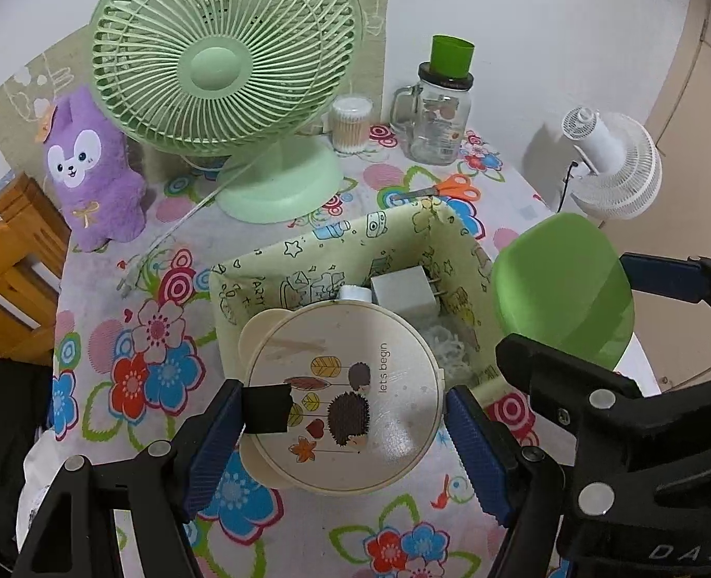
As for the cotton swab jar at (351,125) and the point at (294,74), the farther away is the cotton swab jar at (351,125).
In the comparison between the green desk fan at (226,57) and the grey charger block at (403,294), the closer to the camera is the green desk fan.
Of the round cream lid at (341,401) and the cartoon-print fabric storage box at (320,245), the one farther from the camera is the cartoon-print fabric storage box.
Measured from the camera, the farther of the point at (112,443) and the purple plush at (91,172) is the purple plush at (91,172).
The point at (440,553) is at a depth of 0.191 m.
